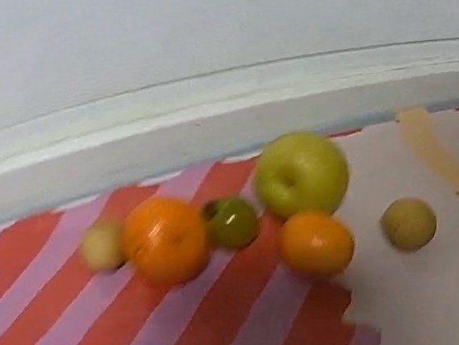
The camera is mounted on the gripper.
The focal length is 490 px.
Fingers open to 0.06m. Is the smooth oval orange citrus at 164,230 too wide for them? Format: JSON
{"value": false}
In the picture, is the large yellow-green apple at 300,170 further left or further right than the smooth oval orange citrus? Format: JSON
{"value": "right"}
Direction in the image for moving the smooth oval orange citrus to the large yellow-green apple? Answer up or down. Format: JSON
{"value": "up"}
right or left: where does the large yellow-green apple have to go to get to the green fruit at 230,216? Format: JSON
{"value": "left"}
